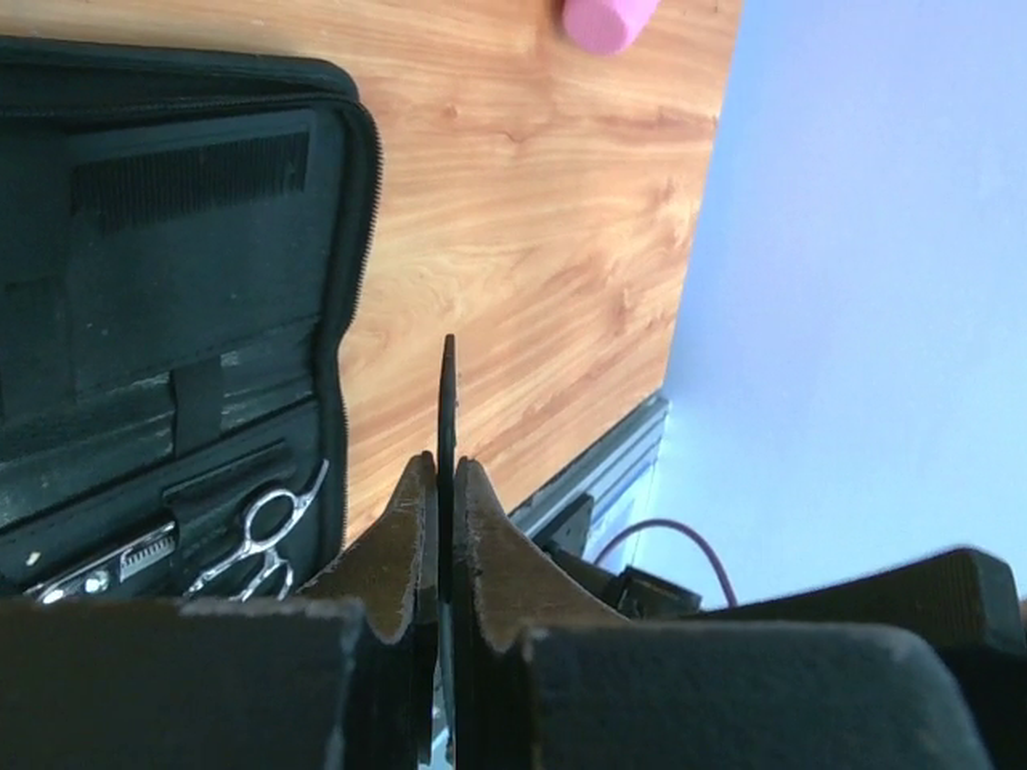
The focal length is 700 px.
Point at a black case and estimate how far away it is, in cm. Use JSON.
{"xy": [68, 215], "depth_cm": 16.4}
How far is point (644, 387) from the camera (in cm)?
66.6
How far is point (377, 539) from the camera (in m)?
0.097
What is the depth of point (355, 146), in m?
0.225
